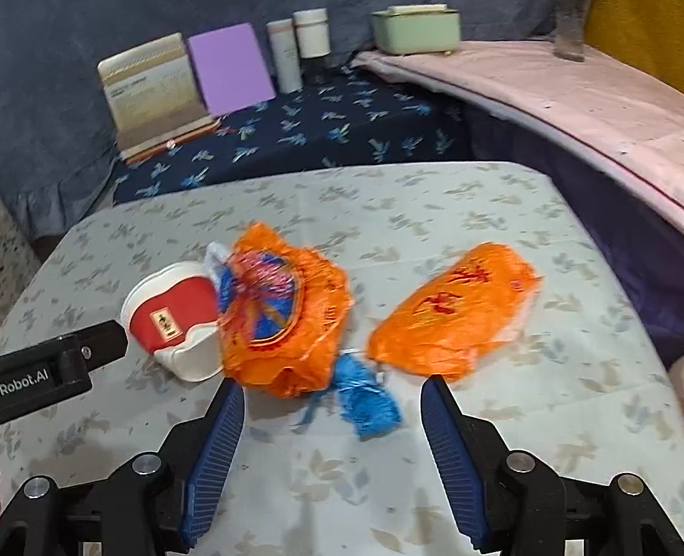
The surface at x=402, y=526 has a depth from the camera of 7.2 in.
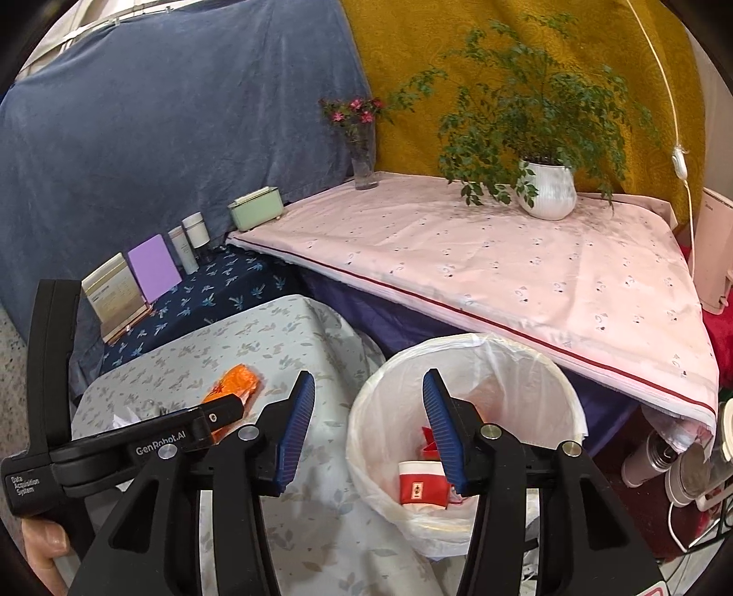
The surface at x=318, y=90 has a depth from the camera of 36.7 in.
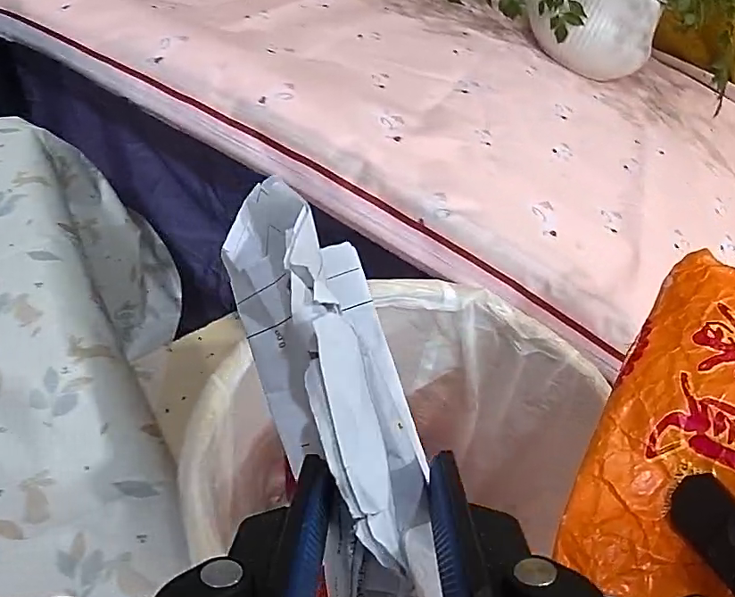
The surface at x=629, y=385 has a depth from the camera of 6.3 in.
